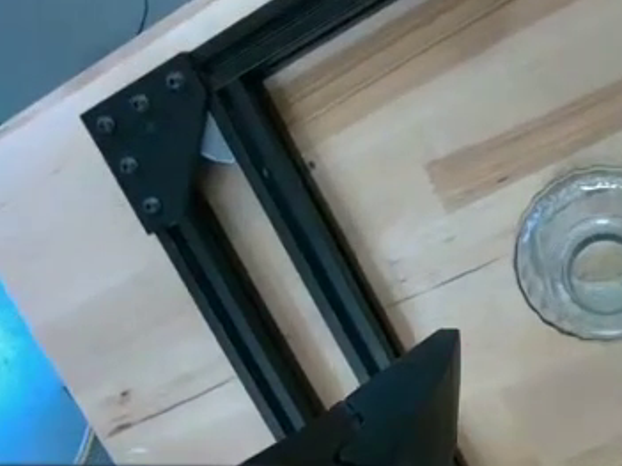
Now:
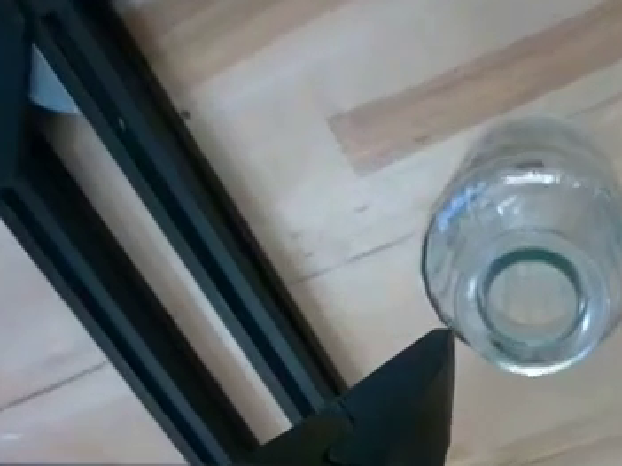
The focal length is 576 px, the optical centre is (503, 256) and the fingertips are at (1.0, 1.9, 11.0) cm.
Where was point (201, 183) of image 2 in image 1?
[322, 220]
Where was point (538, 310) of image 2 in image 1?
[612, 278]
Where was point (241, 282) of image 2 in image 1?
[352, 303]
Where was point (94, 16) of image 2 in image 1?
[254, 90]
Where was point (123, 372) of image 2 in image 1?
[247, 388]
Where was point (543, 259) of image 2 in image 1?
[613, 240]
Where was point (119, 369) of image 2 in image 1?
[245, 384]
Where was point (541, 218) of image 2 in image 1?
[611, 211]
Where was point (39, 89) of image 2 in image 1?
[209, 147]
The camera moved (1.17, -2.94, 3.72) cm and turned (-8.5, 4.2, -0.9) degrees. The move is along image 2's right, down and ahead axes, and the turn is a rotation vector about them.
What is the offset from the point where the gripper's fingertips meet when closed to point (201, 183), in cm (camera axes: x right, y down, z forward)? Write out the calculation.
Match in image 1: (322, 220)
Lens distortion: small
With the camera's turn undone = (322, 220) rotated by (8.5, -4.2, 0.9) degrees = (271, 127)
Disparity in x = 271 - 201 = 70 px
Pixels from centre = 271 - 503 = -232 px
Depth = (focal length * move right - pixels from centre * move ahead) / disparity = (576 * 1.17 - (-232) * 3.72) / 70 = (673.92 - (-863.04)) / 70 = 1536.96 / 70 = 22.0 cm
Right of the camera ≈ -11.7 cm
Down from the camera ≈ -2.8 cm
From the fingertips = (right, down, depth) - fingertips = (-11.7, -2.8, 22.0) - (1.0, 1.9, 11.0) = (-12.7, -4.7, 11.0) cm
Between the fingers? no
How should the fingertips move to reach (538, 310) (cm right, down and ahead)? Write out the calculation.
Match in image 1: (612, 278)
Lens distortion: small
With the camera's turn undone = (612, 278) rotated by (8.5, -4.2, 0.9) degrees = (569, 194)
Disparity in y = 194 - 310 = -116 px
Pixels from centre = 194 - 256 = -62 px
Depth = (focal length * move down - pixels from centre * move ahead) / disparity = (576 * (-2.94) - (-62) * 3.72) / (-116) = (-1693.44 - (-230.64)) / (-116) = -1462.8 / (-116) = 12.6 cm
Right of the camera = (x - centre x) * depth / focal length = (538 - 503) * 12.6 / 576 = 0.8 cm
Down from the camera = (y - centre y) * depth / focal length = (310 - 256) * 12.6 / 576 = 1.2 cm
From the fingertips = (right, down, depth) - fingertips = (0.8, 1.2, 12.6) - (1.0, 1.9, 11.0) = (-0.2, -0.7, 1.6) cm
Between the fingers? no
